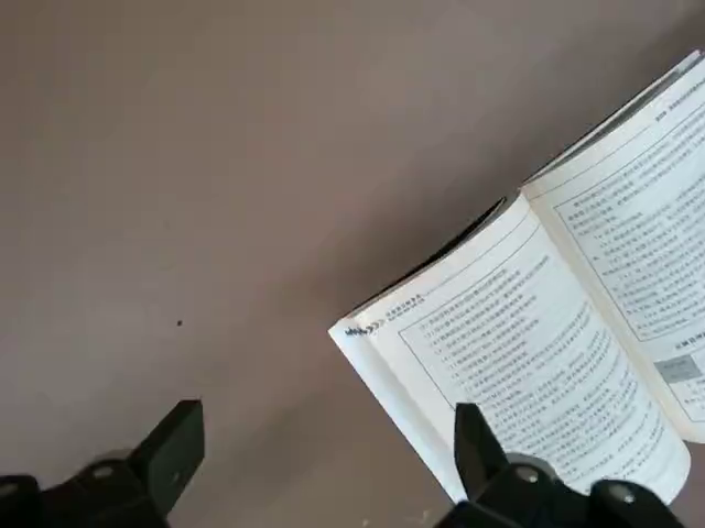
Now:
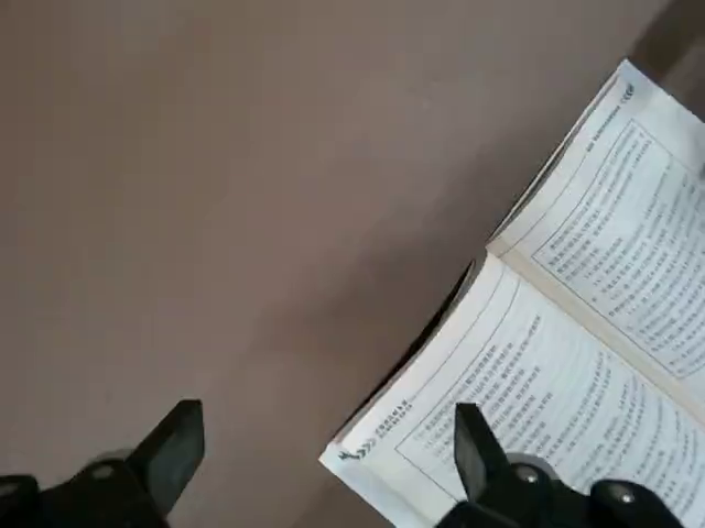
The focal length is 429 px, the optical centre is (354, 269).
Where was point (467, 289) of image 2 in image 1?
[494, 219]
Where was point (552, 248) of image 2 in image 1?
[575, 205]
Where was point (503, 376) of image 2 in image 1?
[505, 296]
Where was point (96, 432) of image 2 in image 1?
[146, 258]
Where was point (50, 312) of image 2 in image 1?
[124, 142]
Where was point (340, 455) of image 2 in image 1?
[347, 331]
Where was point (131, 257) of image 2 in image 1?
[207, 112]
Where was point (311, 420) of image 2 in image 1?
[330, 296]
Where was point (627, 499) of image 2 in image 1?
on the gripper
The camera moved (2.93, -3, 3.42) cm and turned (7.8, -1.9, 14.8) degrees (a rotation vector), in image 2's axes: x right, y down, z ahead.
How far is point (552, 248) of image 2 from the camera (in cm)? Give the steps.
In image 1: (575, 205)
Lens distortion: small
Without the rotation = (575, 205) rotated by (-7.8, 1.9, -14.8) degrees = (572, 207)
Disparity in y = 207 − 248 = -41 px
Pixels from centre = 207 − 269 = -62 px
Depth = (focal length × move down − pixels from centre × move ahead) / disparity = (429 × (-3) − (-62) × 3.42) / (-41) = (-1287 − (-212.04)) / (-41) = -1074.96 / (-41) = 26.2 cm
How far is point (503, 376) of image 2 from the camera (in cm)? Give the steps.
In image 1: (505, 296)
Lens distortion: small
Without the rotation = (505, 296) rotated by (-7.8, 1.9, -14.8) degrees = (532, 313)
Disparity in y = 313 − 376 = -63 px
Pixels from centre = 313 − 269 = 44 px
Depth = (focal length × move down − pixels from centre × move ahead) / disparity = (429 × (-3) − 44 × 3.42) / (-63) = (-1287 − 150.48) / (-63) = -1437.48 / (-63) = 22.8 cm
